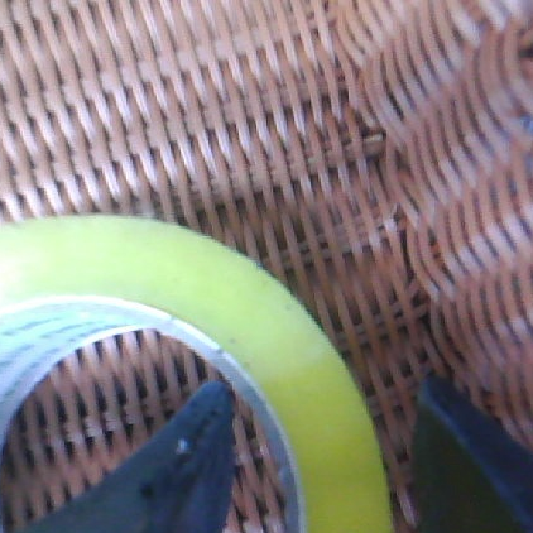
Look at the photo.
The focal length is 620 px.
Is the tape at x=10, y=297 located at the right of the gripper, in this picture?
No.
